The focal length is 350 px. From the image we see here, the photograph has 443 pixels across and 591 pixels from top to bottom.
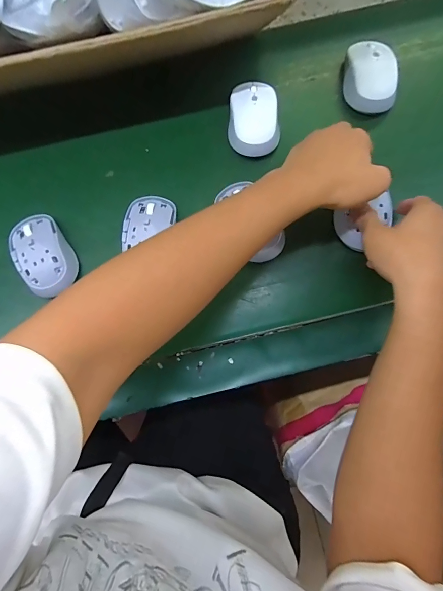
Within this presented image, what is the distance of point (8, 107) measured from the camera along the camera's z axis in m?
0.511

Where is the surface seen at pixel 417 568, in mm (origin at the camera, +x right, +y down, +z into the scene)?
(151, 211, 271)

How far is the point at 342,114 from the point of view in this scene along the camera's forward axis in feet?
1.513

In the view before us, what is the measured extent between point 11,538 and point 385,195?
0.438 metres

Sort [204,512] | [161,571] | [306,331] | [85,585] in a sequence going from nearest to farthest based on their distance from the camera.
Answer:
1. [85,585]
2. [161,571]
3. [306,331]
4. [204,512]

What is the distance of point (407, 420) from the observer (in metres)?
0.298

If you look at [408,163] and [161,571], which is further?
[408,163]

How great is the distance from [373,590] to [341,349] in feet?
0.693

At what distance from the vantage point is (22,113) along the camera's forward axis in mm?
529

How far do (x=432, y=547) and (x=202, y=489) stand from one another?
26.4 centimetres

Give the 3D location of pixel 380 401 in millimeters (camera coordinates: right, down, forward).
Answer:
(141, 94, 312)

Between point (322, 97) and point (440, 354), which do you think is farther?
point (322, 97)

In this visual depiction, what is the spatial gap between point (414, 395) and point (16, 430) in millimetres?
294

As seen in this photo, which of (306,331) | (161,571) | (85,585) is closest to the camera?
(85,585)

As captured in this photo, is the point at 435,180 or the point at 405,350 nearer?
the point at 405,350

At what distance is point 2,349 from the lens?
216mm

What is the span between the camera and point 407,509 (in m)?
0.283

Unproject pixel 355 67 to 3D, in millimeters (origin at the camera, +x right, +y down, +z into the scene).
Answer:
(163, -278, 428)

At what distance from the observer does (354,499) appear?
305 mm

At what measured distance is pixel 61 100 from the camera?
55.1cm

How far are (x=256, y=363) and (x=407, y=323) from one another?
159mm

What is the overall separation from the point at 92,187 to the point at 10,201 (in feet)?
0.345

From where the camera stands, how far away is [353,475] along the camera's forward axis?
0.314m
